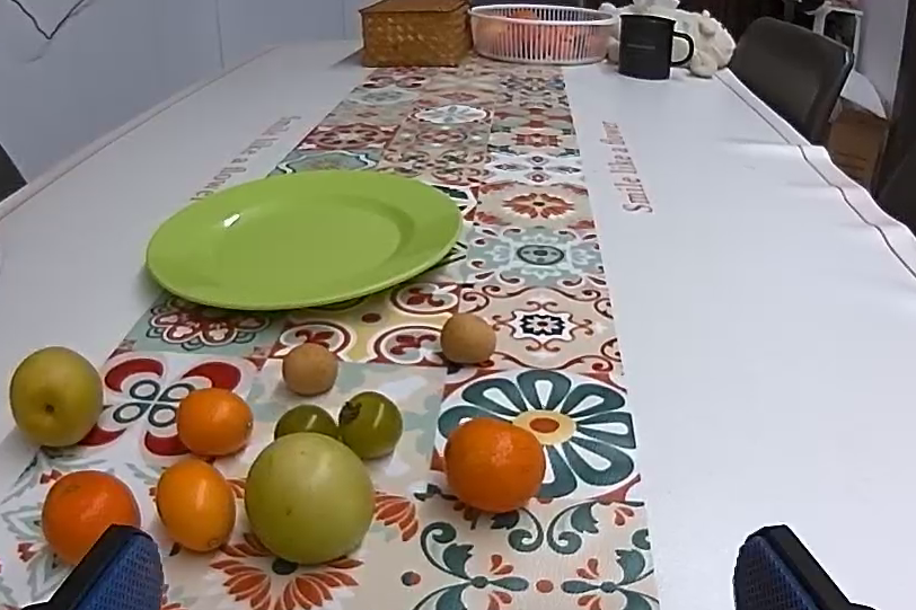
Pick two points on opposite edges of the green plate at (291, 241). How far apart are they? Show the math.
Real span ≈ 21.9 cm
Edges: (145, 259), (460, 220)
Apparent span = √((460 − 145)² + (259 − 220)²) = 317 px
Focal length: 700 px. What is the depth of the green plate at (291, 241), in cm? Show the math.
Distance = focal length × real span ÷ apparent span = 700 × 21.9 ÷ 317 = 48.4 cm
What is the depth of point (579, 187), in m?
0.586
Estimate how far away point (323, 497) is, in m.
0.239
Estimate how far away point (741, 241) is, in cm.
50.0
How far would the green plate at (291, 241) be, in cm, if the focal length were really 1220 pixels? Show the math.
Distance = focal length × real span ÷ apparent span = 1220 × 21.9 ÷ 317 = 84.3 cm
